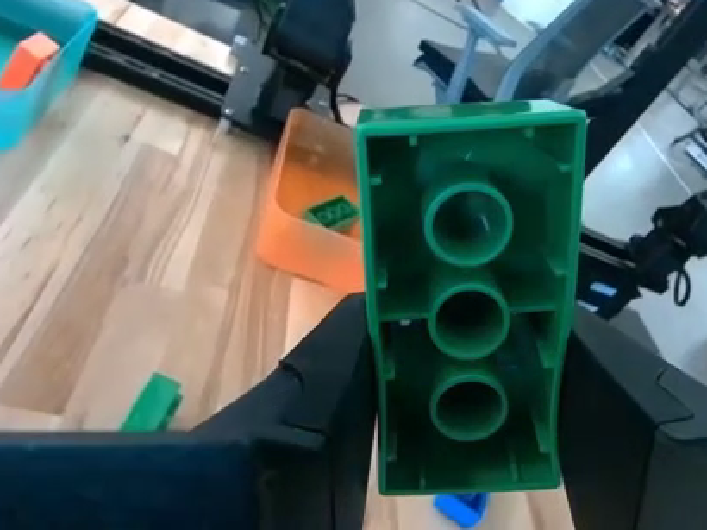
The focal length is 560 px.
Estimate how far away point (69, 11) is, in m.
0.551
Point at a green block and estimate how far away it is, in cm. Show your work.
Position in the image: (468, 164)
Endpoints: (366, 296), (573, 296)
Size in pixels = 573 − 366 = 207 px
Actual size ≈ 3.2 cm
Distance from the camera = focal length × actual size ÷ size in pixels = 560 × 3.2 ÷ 207 = 8.7 cm
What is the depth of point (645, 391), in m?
0.069
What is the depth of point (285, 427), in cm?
6.0
